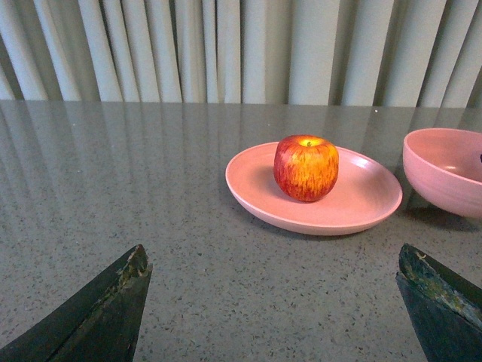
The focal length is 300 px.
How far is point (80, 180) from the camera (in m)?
0.38
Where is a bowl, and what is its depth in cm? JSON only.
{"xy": [444, 173], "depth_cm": 26.9}
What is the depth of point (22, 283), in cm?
23.6
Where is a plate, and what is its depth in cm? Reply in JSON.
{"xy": [354, 207], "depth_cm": 32.9}
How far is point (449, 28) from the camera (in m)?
0.63
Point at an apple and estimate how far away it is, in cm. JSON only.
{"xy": [306, 168], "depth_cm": 29.9}
